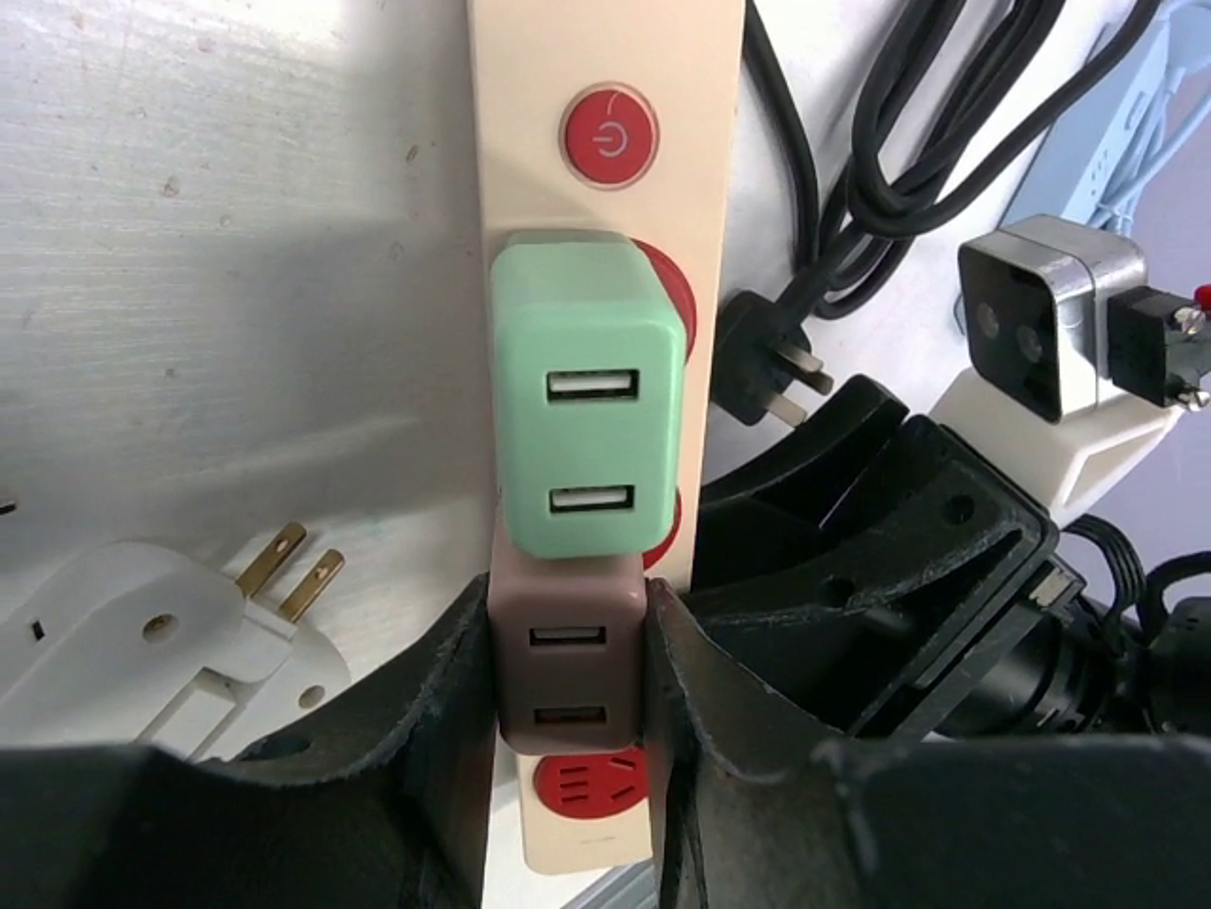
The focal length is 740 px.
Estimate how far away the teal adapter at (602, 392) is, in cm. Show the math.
Actual size ≈ 2.6 cm
Endpoints: (494, 397), (681, 390)
Size in pixels = sqrt((681 - 494)^2 + (397 - 390)^2) = 187 px
Depth = focal length * actual size / size in pixels = 740 * 2.6 / 187 = 10.3 cm
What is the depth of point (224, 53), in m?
0.12
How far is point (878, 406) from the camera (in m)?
0.21
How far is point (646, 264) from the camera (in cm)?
11.2
